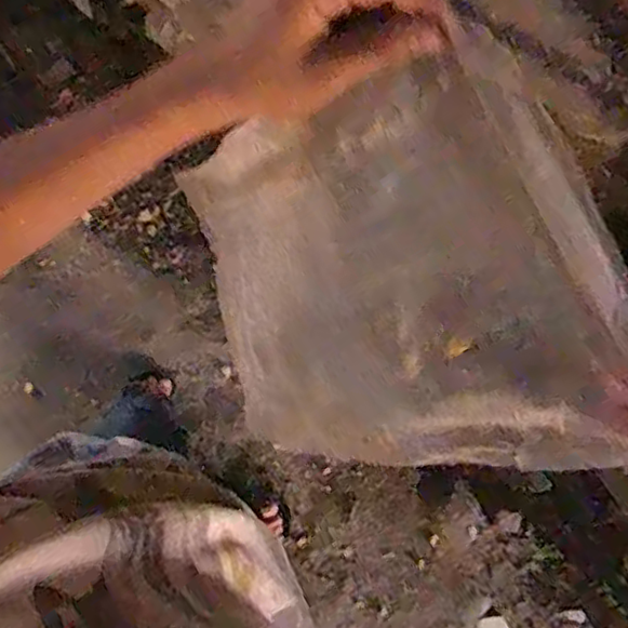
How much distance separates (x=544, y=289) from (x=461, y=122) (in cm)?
11.4

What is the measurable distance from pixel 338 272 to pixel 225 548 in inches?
8.92

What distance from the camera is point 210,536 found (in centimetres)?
50.0

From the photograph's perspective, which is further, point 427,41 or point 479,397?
point 479,397

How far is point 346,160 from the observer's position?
1.295 ft

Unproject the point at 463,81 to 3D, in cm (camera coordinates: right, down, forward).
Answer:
(7.5, -11.8, 34.3)

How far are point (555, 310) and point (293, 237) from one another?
0.645 ft

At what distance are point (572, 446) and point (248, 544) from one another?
0.262m

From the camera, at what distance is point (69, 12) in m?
1.540

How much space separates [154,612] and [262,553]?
0.228 metres

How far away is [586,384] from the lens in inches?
16.83

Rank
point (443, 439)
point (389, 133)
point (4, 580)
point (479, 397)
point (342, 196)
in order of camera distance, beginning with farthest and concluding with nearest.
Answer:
point (443, 439)
point (479, 397)
point (342, 196)
point (389, 133)
point (4, 580)

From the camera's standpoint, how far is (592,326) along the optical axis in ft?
1.325

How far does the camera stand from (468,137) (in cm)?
36.4

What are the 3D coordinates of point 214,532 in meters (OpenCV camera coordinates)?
(-0.075, 0.160, 0.509)

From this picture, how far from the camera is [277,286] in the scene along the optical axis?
0.606 metres

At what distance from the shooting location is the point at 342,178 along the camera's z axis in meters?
0.408

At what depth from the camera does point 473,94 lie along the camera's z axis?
1.137ft

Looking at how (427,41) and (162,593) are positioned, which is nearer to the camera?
(427,41)

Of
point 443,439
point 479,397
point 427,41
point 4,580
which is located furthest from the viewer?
point 443,439

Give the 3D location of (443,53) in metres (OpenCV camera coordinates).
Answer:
(0.063, -0.129, 0.333)

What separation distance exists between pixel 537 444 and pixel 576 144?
37.8cm

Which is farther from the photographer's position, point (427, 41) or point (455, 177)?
point (455, 177)
